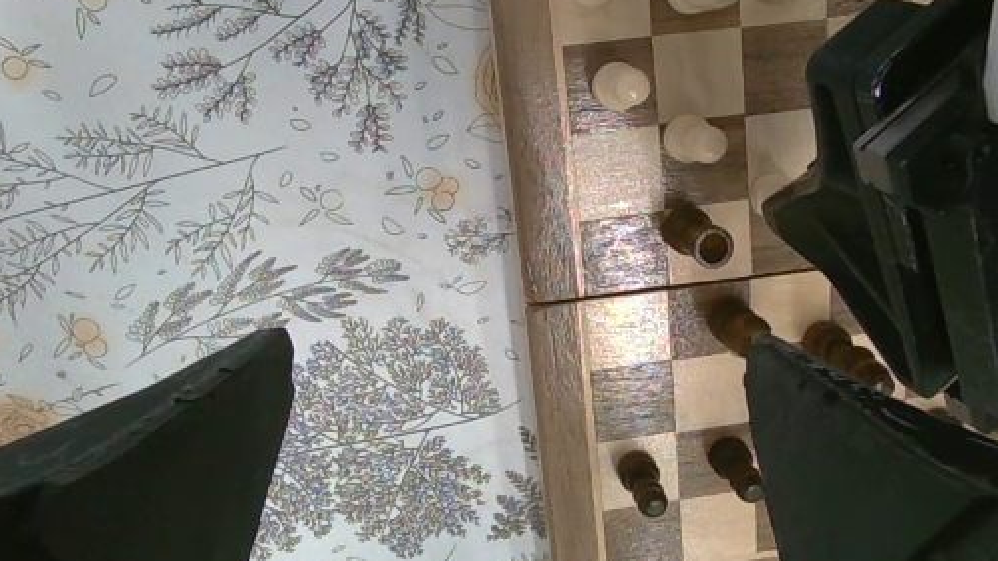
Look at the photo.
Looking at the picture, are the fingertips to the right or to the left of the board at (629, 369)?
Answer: left
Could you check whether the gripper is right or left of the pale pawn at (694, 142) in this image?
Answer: left
